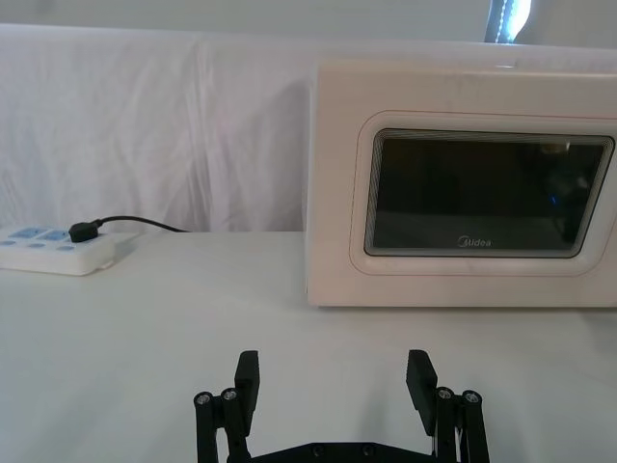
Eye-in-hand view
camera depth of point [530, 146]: 34.9 cm.
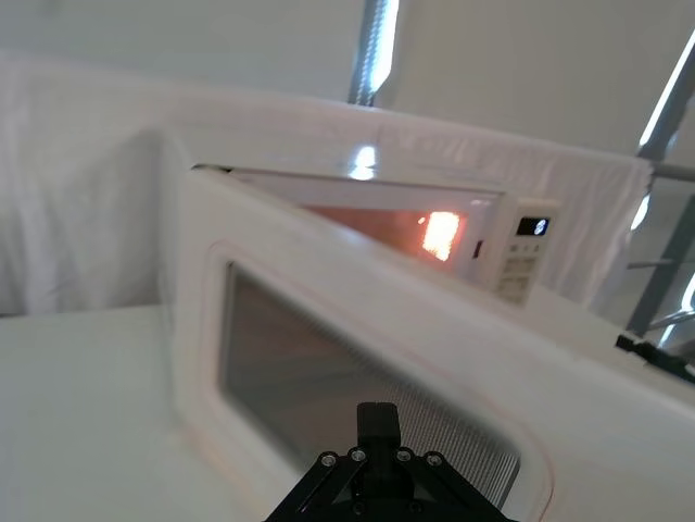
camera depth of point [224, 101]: 61.1 cm.
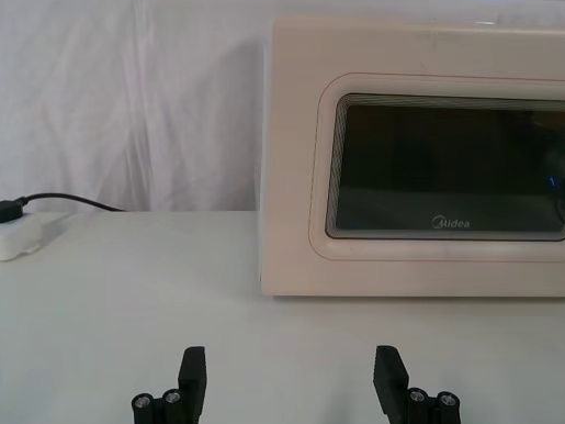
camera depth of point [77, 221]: 57.0 cm.
